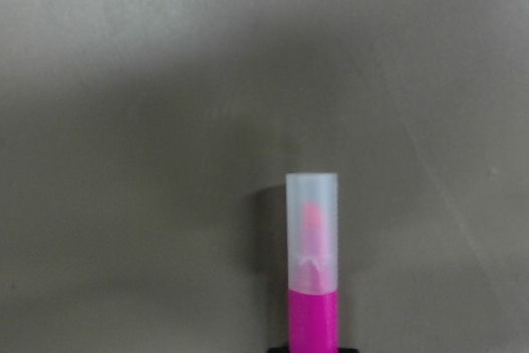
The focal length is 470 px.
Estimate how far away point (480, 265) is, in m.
0.162
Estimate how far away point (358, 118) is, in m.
0.155
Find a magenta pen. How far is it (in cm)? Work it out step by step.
Position in the image: (312, 273)
Edge pixels: (289, 311), (337, 311)
Size in pixels = 337 - 289 = 48 px
Real size ≈ 1.5 cm
Distance from the camera = focal length · real size / size in pixels = 470 · 1.5 / 48 = 14.7 cm
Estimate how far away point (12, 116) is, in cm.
15.4
